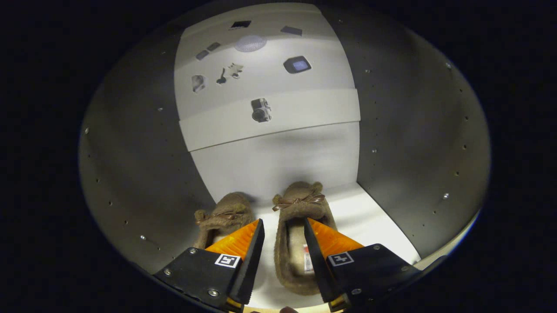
Not the pixel distance, the real one: how far is the point at (x=321, y=249) from the point at (x=169, y=116)?

About 0.30 metres.

How far into the scene is the point at (x=384, y=81), counting from the camera?

About 0.13 metres.

distance from camera to the point at (x=332, y=254)?

About 0.07 metres.

Which sits further from the lens, the point at (x=319, y=146) or the point at (x=321, y=249)?

The point at (x=319, y=146).

Find the depth of the point at (x=169, y=116).

About 0.18 metres.

